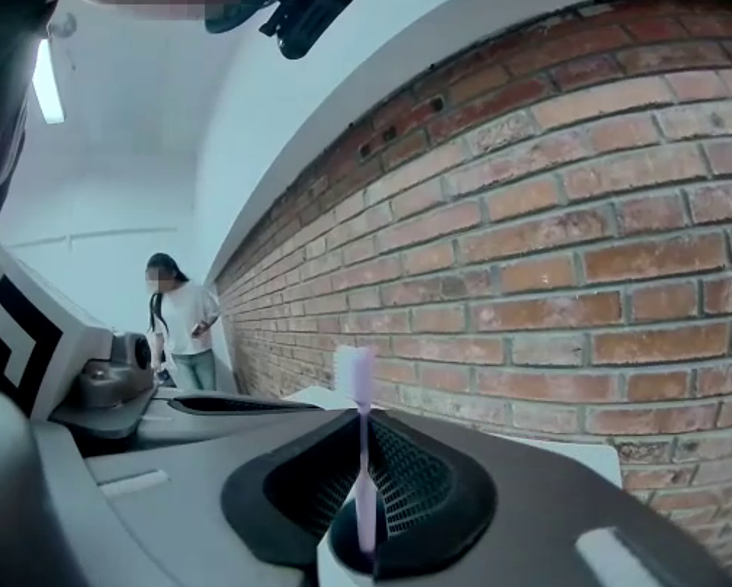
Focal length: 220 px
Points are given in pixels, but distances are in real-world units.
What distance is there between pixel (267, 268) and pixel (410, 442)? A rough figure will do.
Somewhere around 0.99 m.
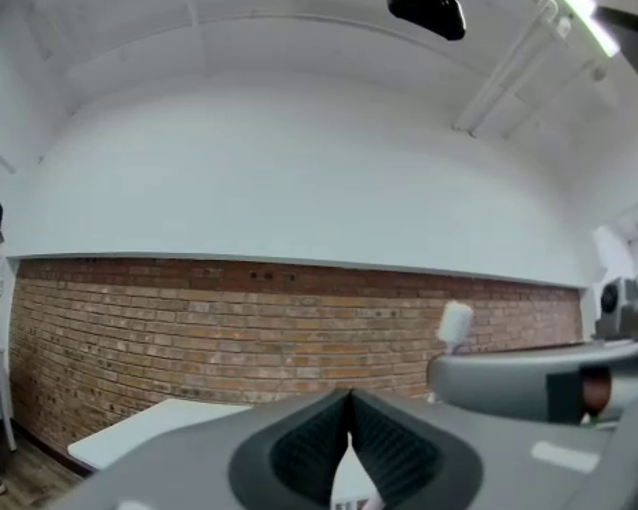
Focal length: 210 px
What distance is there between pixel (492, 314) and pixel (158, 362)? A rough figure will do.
Somewhere around 1.93 m.
